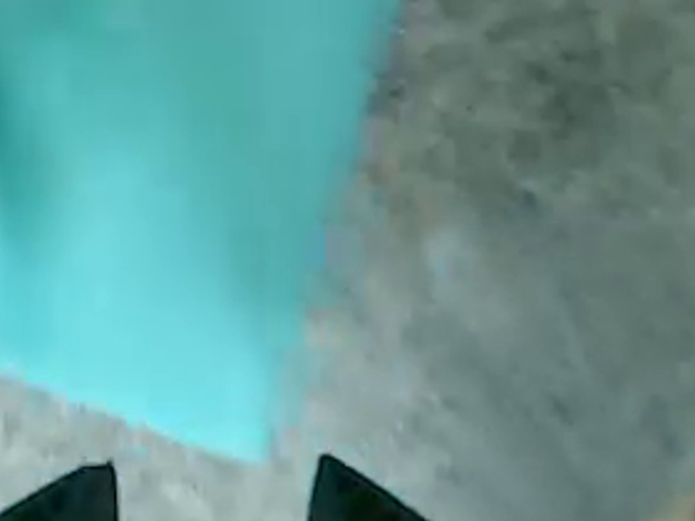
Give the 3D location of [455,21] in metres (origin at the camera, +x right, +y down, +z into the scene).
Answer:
(0.015, -0.033, 0.162)

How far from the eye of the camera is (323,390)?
18.3 centimetres

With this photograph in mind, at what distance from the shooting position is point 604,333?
192 millimetres

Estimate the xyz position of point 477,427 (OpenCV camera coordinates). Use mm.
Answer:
(22, 28, 194)

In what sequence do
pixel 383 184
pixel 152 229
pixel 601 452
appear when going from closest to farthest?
pixel 152 229, pixel 383 184, pixel 601 452

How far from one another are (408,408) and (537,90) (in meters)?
0.055

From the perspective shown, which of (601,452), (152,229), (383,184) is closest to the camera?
(152,229)

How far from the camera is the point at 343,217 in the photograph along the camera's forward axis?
170 millimetres

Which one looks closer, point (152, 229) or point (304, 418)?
point (152, 229)

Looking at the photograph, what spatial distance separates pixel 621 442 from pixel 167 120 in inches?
4.06

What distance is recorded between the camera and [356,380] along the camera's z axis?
7.22 inches

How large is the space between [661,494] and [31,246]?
0.125 metres

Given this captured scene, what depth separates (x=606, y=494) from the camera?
0.207 meters

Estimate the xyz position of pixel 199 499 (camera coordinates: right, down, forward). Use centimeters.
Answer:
(-2.4, 4.0, 18.5)

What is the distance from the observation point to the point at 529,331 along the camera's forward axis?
7.40 inches

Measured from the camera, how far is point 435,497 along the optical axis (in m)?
0.198

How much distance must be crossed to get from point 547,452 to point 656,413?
0.020 metres

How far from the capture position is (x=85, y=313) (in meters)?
0.149

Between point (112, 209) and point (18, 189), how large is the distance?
0.013 m

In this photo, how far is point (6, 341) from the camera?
0.150 meters

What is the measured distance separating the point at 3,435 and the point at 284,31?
76 millimetres
